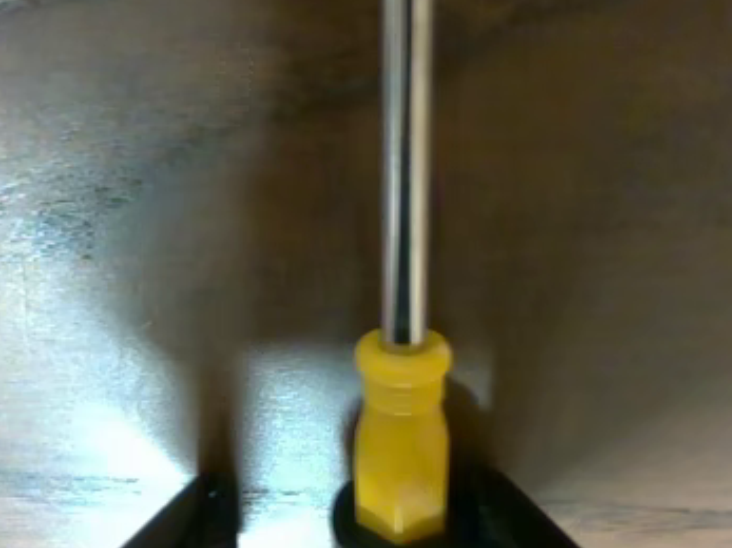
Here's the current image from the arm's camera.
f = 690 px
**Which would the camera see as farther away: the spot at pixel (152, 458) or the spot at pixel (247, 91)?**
I'd go with the spot at pixel (152, 458).

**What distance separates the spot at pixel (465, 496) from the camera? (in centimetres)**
The spot at pixel (465, 496) sits about 9.0cm away.

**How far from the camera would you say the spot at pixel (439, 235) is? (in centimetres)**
Its depth is about 7.8cm.

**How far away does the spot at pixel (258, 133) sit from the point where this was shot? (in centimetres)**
Approximately 7.2cm.

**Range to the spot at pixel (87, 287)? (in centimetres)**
I'd say 7.9cm.

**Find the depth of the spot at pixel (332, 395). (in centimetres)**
About 8.7cm from the camera.

